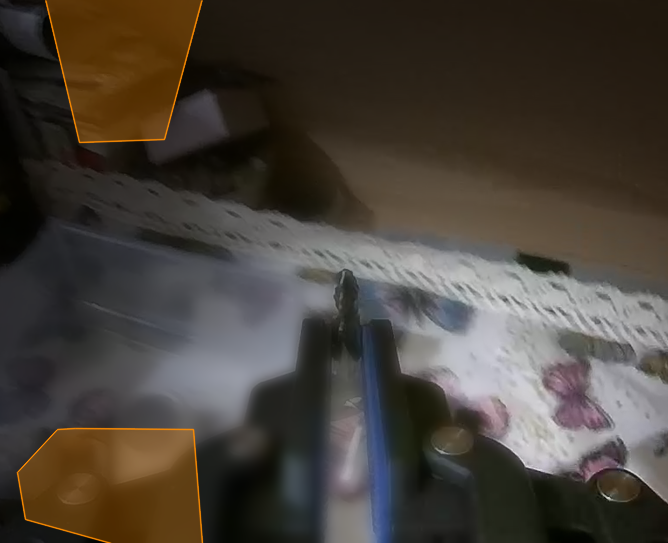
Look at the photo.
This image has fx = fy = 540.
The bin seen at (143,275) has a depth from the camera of 30 cm.
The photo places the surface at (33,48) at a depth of 32 cm.
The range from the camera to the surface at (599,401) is 29 cm.
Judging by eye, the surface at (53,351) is 31 cm from the camera.
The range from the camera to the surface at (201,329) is 33 cm.
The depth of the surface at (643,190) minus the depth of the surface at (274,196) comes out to -7 cm.
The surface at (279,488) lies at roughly 8 cm from the camera.
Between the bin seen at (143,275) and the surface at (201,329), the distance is 5 cm.
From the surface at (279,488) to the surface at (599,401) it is 27 cm.
